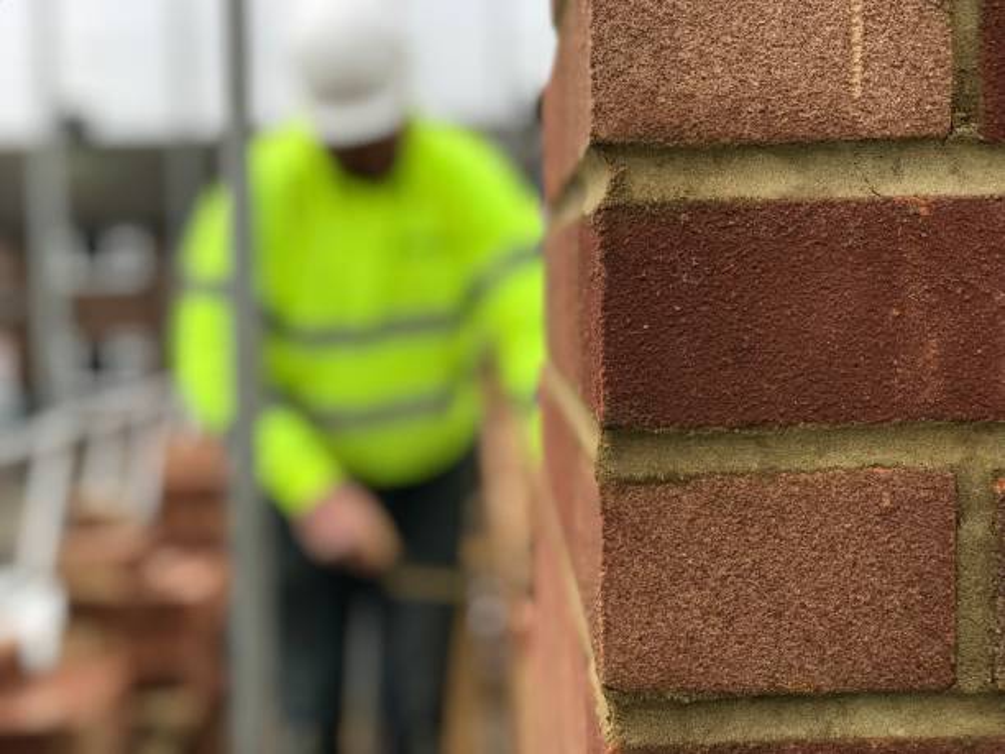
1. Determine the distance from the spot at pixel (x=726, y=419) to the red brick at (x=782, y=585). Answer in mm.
51 millimeters
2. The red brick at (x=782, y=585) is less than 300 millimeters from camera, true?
no
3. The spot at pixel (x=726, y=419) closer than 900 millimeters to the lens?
yes
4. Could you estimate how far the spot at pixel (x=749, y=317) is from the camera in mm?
608 millimeters
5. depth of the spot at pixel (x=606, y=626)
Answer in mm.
608 millimeters
